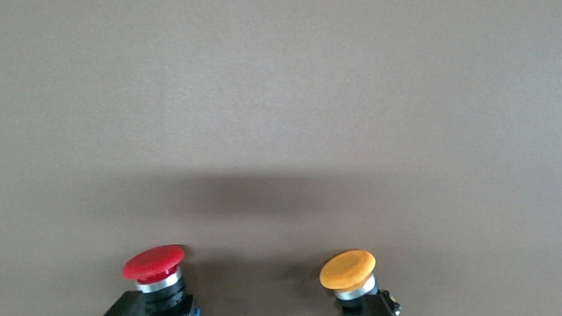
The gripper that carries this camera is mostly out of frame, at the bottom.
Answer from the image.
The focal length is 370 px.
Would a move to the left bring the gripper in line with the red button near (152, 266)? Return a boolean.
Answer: true
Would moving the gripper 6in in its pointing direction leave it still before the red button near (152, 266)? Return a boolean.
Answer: false
